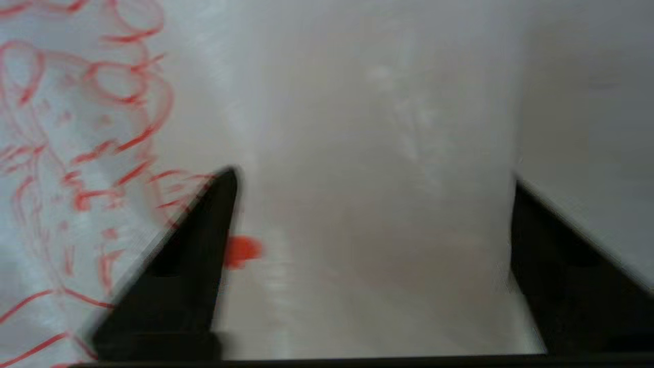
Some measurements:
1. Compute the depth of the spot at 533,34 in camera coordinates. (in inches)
5.0 in.
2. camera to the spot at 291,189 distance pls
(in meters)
0.196 m.
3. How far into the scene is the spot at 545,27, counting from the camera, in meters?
0.124 m.
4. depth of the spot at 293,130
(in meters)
0.183 m.
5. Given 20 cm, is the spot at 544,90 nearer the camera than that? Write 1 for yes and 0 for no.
1
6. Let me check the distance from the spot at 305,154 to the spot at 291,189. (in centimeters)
2.4 cm.
